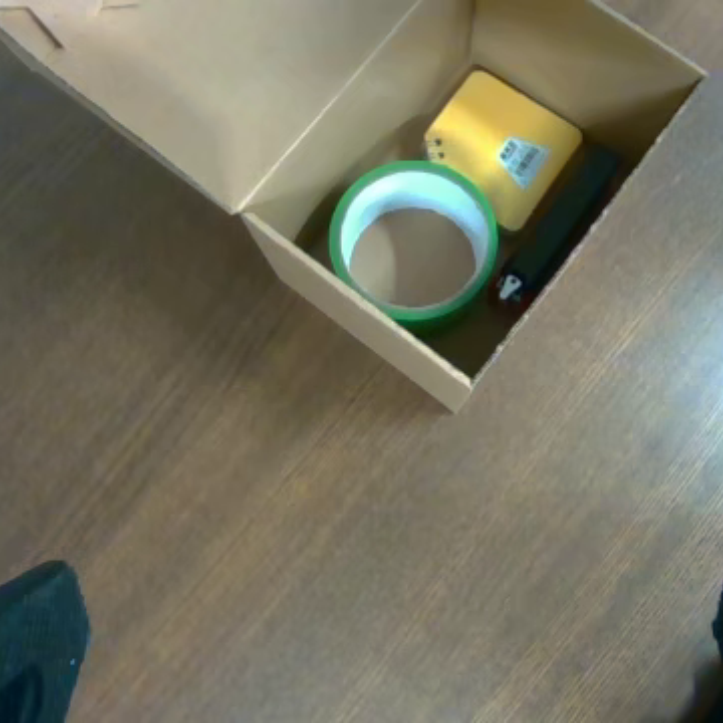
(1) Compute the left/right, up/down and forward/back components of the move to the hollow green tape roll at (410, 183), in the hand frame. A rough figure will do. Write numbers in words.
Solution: zero centimetres right; zero centimetres up; thirty centimetres forward
